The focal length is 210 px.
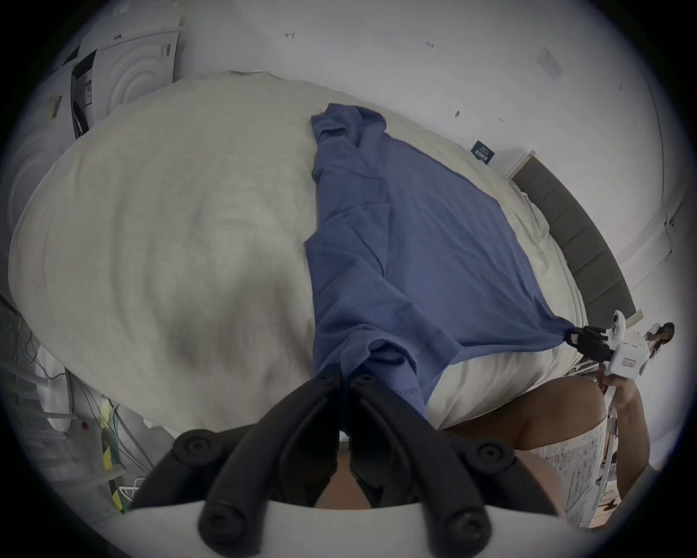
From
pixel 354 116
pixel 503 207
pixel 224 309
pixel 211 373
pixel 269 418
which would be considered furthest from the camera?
pixel 503 207

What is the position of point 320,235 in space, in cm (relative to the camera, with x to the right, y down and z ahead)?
(-2.7, -4.1, 19.1)

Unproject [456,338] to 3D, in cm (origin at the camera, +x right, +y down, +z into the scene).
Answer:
(12.2, 6.6, 20.7)

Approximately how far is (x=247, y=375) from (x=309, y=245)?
0.404 feet

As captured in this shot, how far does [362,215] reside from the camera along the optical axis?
21.6cm

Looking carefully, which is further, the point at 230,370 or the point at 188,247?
the point at 188,247

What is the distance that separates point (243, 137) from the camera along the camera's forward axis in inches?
9.69

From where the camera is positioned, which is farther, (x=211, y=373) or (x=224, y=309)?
(x=224, y=309)

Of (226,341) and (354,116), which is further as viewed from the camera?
(354,116)

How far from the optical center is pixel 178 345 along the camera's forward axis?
11.2 centimetres

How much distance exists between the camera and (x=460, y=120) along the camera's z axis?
836mm

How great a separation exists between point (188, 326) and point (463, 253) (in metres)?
0.346

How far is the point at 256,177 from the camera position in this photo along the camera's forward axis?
0.212m

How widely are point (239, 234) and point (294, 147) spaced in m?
0.190

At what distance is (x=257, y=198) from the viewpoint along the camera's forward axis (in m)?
0.198

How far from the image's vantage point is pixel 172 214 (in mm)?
151

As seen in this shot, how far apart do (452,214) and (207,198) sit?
0.367 metres

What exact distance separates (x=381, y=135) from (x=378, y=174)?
18.3 cm

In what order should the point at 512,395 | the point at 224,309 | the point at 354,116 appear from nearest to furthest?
the point at 224,309 < the point at 512,395 < the point at 354,116

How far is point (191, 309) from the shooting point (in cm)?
12.7

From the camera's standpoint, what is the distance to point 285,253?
18.0 cm

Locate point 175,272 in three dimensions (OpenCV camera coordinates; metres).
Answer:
(-0.144, -0.006, 0.132)

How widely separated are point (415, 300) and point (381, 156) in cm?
27.6
